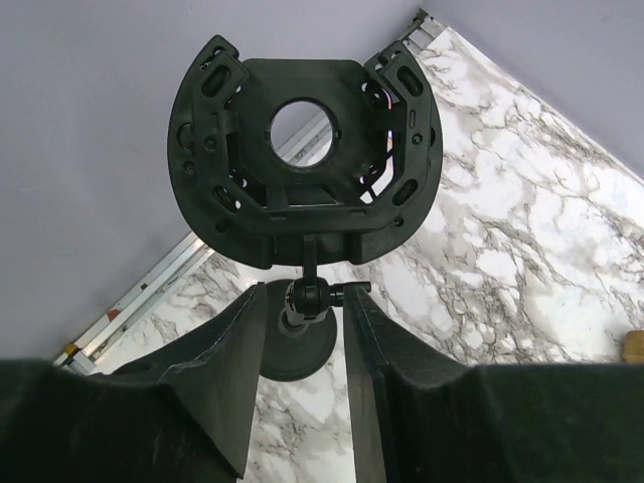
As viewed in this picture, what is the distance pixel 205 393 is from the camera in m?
0.073

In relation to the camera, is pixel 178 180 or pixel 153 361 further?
pixel 178 180

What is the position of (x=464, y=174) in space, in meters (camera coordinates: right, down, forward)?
(0.184, -0.094, 0.517)

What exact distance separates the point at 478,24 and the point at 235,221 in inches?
23.05

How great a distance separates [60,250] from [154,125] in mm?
120

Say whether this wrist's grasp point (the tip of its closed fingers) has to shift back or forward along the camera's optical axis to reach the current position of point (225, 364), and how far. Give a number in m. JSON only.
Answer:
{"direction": "back", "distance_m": 0.061}

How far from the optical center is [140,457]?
0.177 ft

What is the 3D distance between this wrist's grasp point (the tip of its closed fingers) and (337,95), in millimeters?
79

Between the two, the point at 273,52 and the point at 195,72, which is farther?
the point at 273,52

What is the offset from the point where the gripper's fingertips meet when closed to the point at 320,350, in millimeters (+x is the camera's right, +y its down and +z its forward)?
(2, 92, 271)

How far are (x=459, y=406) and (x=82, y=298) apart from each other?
419 millimetres

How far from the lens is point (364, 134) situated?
0.156 m

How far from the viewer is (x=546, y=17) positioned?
492 mm

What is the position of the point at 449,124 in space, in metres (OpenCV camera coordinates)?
(0.169, -0.166, 0.534)

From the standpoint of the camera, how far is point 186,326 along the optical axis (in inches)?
16.61

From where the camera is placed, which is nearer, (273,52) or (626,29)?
(273,52)

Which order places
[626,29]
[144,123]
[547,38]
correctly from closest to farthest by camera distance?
[144,123] → [626,29] → [547,38]

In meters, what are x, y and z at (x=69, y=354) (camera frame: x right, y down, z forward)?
(-0.270, 0.115, 0.414)

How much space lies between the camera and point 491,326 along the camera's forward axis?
470mm

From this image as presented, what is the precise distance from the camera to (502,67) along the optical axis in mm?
573

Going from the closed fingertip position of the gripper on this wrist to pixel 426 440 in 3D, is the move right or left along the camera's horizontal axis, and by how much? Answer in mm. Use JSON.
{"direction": "right", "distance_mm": 19}

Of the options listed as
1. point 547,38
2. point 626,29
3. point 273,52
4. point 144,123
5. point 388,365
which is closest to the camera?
point 388,365

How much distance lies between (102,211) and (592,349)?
0.555 meters

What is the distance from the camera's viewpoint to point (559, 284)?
1.629ft

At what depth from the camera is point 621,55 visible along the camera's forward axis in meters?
0.469

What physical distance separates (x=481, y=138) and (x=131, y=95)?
447 millimetres

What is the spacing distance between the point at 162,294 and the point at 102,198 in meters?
0.162
